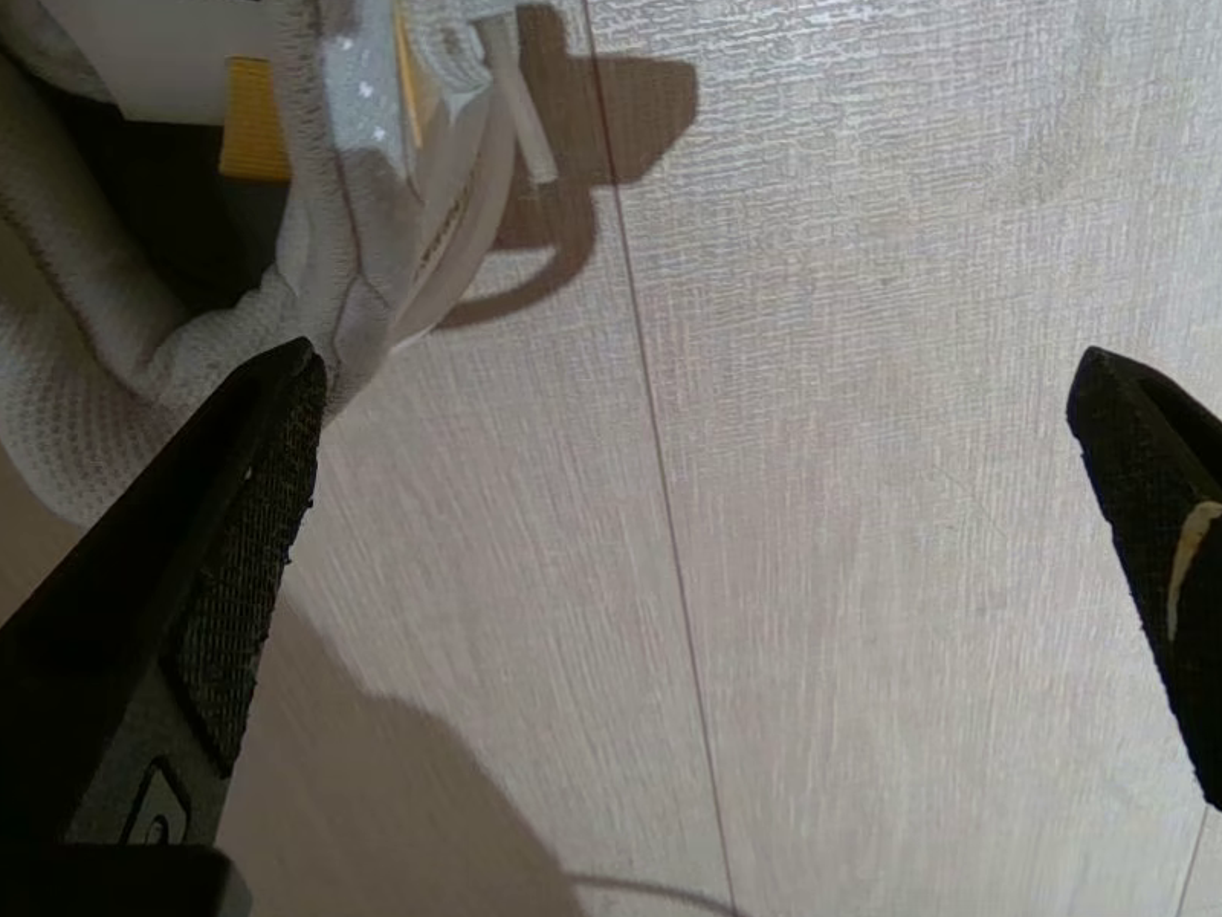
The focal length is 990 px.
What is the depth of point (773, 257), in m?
0.246
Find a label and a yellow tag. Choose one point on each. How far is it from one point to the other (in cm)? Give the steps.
Label: pixel (158, 8), depth ~ 13.0 cm
Yellow tag: pixel (252, 130), depth ~ 14.5 cm
Offset in the image plane ~ 1.4 cm
Depth offset = 14.5 - 13.0 = 1.5 cm
Total distance = sqrt(offset in the image plane**2 + depth offset**2) = sqrt(1.4**2 + 1.5**2) = 2.1 cm
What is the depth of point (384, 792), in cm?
33.6
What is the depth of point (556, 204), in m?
0.232
